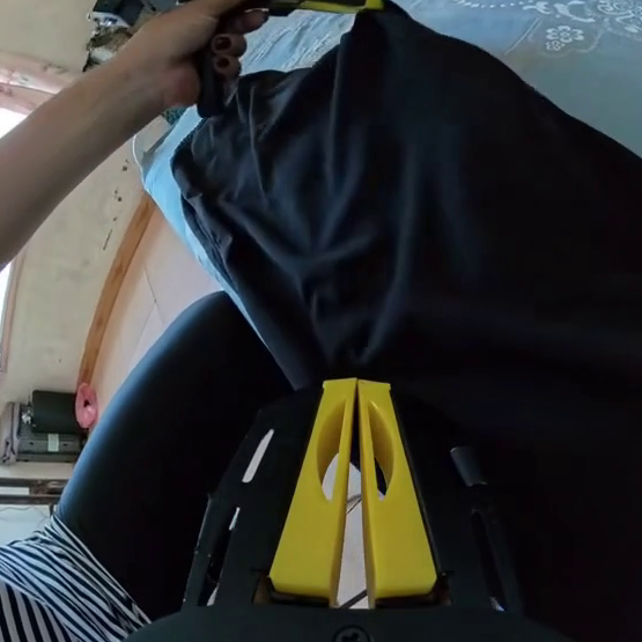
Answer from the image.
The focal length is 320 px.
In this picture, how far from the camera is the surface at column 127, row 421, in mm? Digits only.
332

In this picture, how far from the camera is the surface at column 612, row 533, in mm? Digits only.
96

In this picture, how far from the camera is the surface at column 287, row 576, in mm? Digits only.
52

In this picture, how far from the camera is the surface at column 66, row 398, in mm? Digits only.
3246

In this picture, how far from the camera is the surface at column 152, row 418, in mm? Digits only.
333

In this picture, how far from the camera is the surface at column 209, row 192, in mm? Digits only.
460

